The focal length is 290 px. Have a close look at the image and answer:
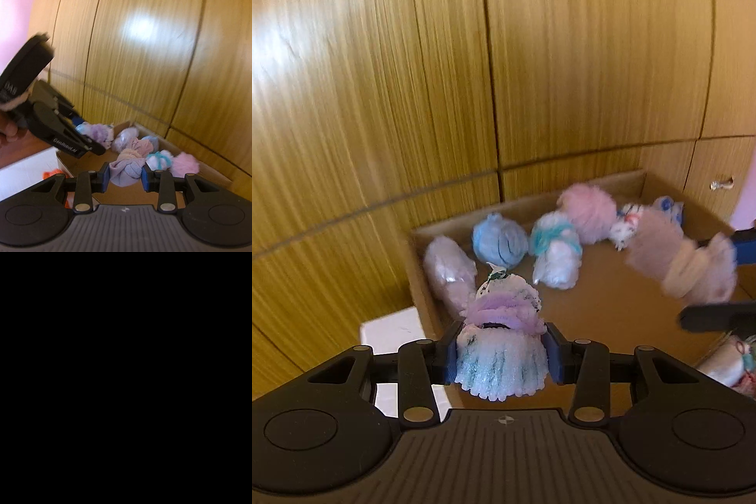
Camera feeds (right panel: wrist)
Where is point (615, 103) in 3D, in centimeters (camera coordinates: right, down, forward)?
(12.4, -16.8, 27.9)

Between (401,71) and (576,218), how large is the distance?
0.700ft

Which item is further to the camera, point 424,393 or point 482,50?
point 482,50

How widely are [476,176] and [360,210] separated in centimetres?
11.5

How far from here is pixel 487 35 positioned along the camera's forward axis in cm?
18.6

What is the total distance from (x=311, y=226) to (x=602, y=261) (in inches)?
11.63

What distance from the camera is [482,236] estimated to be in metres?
0.26

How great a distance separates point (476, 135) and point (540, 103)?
0.228 feet

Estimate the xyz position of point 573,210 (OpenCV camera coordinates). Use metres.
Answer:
(0.071, -0.042, 0.288)

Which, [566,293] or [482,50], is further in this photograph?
[566,293]

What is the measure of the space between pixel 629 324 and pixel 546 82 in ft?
0.77

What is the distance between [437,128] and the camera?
224mm

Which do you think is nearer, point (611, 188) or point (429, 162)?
point (429, 162)

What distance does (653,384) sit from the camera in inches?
2.56

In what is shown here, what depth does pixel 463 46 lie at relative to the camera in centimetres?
18.6

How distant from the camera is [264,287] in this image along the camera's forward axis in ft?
0.77

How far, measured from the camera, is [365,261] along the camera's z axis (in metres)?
0.28

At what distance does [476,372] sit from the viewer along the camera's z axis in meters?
0.11

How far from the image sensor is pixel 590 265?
289mm

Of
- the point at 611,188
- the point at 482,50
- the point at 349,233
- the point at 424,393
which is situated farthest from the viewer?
the point at 611,188

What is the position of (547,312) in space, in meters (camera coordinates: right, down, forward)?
(0.039, 0.054, 0.252)

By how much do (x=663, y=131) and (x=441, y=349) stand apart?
0.40m

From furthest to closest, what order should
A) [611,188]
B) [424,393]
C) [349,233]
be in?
[611,188] → [349,233] → [424,393]
